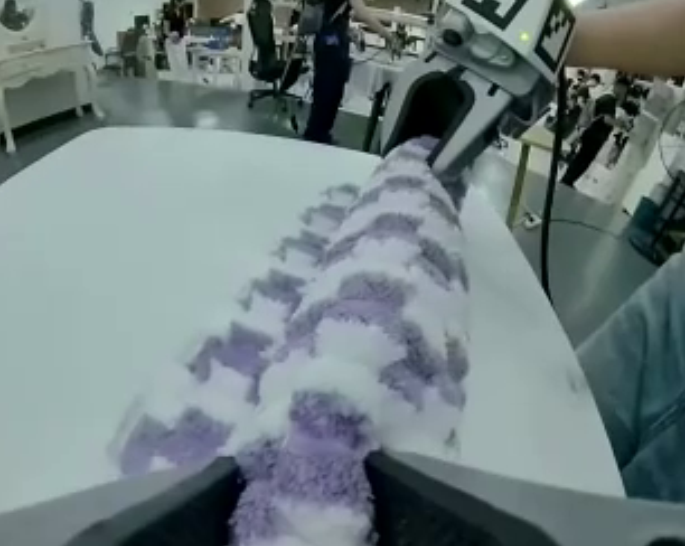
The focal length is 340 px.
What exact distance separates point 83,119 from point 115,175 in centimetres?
475.7

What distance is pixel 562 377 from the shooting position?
0.761ft

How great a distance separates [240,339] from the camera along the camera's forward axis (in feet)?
0.65

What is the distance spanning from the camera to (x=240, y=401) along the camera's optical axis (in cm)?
16.5

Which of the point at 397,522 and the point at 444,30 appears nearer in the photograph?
the point at 397,522

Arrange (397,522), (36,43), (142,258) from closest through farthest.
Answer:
1. (397,522)
2. (142,258)
3. (36,43)

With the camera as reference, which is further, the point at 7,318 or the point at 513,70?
the point at 513,70

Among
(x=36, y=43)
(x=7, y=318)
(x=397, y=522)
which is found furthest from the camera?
(x=36, y=43)

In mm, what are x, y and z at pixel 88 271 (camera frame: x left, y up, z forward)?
(188, 3, 213)

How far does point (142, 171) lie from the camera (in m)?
0.35

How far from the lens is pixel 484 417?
0.633 ft

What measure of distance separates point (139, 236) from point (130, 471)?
19.5cm

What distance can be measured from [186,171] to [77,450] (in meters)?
0.32

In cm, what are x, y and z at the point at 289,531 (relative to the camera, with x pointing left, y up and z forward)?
(1.2, -6.5, 7.1)

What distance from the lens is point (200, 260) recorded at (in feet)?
0.81

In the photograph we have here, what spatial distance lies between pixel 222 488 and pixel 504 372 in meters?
0.21

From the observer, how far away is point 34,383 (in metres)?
0.14

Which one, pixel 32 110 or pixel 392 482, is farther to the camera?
pixel 32 110

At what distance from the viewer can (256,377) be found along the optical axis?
17.8 centimetres

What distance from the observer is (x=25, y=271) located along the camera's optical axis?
0.653 feet

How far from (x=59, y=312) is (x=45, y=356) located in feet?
0.12

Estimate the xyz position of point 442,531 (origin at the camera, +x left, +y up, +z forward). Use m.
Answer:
(-0.022, -0.053, 0.060)

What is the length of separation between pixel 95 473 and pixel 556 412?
0.906ft
